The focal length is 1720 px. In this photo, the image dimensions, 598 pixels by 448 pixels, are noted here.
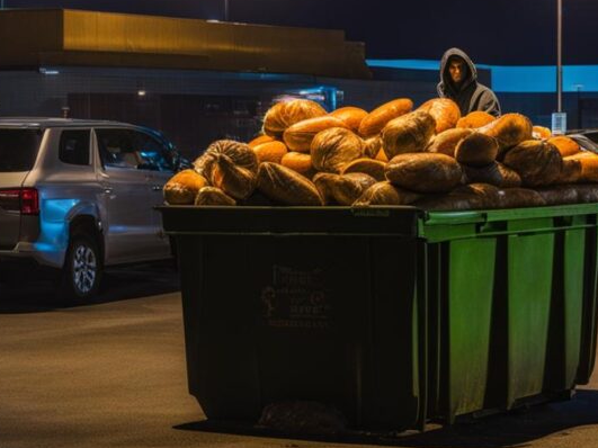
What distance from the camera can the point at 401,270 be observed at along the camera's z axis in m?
9.02

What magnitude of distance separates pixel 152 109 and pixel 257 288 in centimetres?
3641

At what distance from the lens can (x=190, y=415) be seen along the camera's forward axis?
10.3 metres

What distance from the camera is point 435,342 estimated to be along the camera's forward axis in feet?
29.9

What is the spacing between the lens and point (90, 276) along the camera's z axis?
17735 millimetres

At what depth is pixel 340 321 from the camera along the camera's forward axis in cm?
921

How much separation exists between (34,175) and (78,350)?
367cm

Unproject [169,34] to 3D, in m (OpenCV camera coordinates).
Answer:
(-3.48, -5.11, 46.53)

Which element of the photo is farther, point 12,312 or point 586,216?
point 12,312

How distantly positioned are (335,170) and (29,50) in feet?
115

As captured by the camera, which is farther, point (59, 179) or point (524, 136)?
point (59, 179)

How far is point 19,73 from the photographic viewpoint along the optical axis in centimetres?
4289

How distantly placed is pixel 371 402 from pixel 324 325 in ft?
1.58

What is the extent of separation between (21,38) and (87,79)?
2206 mm

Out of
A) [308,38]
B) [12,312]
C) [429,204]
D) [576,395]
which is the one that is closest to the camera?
[429,204]

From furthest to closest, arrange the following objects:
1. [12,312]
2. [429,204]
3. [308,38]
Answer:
1. [308,38]
2. [12,312]
3. [429,204]

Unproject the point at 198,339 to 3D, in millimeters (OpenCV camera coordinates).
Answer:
(-562, 648, 9717)

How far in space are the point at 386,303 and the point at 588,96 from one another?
233ft

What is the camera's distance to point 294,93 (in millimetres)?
47145

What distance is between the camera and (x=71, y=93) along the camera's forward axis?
4312 centimetres

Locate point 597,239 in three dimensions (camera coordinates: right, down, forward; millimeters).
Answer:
(1846, 95, 10591)

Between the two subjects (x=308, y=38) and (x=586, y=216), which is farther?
(x=308, y=38)

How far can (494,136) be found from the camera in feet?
32.4
